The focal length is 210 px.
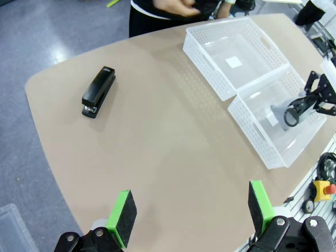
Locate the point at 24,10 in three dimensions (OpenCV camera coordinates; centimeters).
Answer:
(-160.0, -129.7, 167.6)

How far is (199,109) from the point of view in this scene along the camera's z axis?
509 mm

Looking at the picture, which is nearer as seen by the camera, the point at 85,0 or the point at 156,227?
the point at 156,227

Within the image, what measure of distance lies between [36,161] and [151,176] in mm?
1147

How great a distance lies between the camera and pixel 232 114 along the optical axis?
51.8 centimetres

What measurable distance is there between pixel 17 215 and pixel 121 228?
1396 millimetres

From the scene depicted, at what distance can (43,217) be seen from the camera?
1054 millimetres

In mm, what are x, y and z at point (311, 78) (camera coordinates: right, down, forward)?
(360, -121, 427)

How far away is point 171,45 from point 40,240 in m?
1.298

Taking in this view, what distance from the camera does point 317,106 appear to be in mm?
432

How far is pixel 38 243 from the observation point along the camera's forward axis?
0.968 meters

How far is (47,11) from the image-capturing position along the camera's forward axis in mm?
1715

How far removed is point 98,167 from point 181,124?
208mm

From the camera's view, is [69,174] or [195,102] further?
[195,102]

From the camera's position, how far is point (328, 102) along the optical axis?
399 millimetres

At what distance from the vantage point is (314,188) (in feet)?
2.104

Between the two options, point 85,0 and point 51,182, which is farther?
point 85,0
